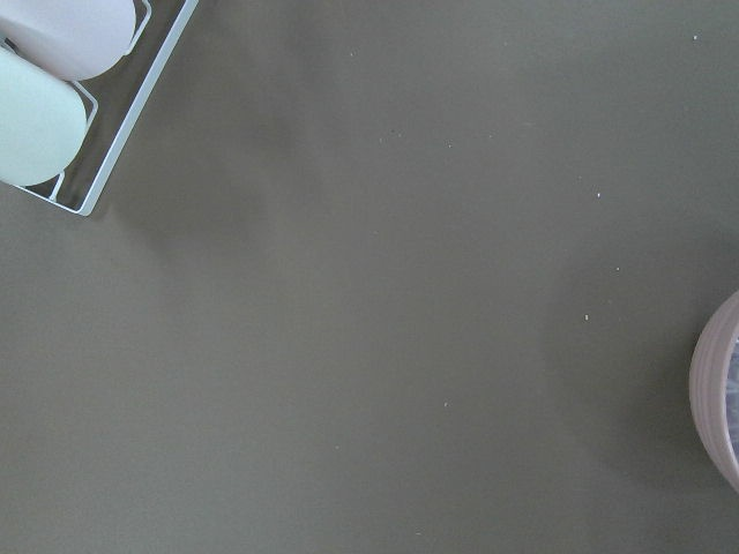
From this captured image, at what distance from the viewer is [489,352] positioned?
0.42m

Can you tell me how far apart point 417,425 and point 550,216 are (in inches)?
7.68

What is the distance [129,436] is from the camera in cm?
41.2

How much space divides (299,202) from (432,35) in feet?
0.57

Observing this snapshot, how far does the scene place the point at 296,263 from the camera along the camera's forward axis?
0.42 meters

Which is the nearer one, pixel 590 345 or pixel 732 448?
pixel 732 448

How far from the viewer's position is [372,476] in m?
0.41

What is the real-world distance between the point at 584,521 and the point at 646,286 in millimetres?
189

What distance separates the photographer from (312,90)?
43.0 centimetres

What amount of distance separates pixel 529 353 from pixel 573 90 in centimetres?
21.4

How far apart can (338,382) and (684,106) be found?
1.164 ft

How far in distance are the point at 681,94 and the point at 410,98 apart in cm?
22.0

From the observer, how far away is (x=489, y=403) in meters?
0.42

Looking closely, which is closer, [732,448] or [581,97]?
[732,448]

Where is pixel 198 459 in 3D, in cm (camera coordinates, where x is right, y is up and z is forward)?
(-13.2, -13.8, 41.2)

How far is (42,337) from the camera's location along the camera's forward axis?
0.42 metres

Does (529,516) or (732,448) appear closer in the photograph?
(732,448)

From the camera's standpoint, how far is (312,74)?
1.413 ft

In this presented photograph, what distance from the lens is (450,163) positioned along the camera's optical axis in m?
0.43

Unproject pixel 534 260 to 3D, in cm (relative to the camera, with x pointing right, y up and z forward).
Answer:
(12.9, 1.6, 42.4)

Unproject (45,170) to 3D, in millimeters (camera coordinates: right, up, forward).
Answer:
(-204, 69, 337)
